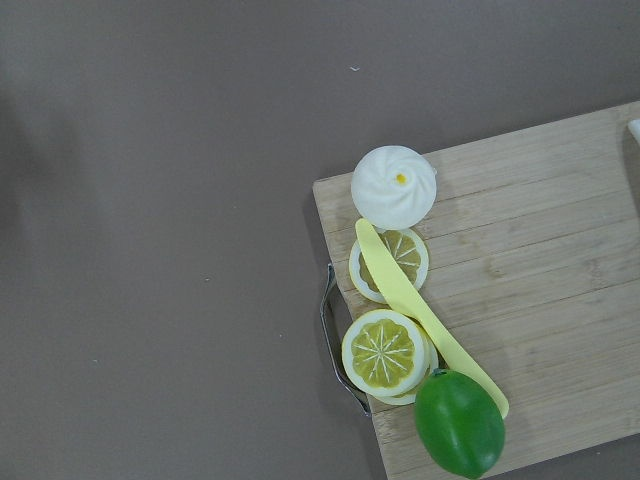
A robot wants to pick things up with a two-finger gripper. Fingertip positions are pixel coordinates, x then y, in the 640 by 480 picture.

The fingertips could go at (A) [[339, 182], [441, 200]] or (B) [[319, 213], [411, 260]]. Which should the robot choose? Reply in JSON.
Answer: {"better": "A", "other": "slips"}

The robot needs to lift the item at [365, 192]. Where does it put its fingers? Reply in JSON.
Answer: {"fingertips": [[349, 152], [431, 227]]}

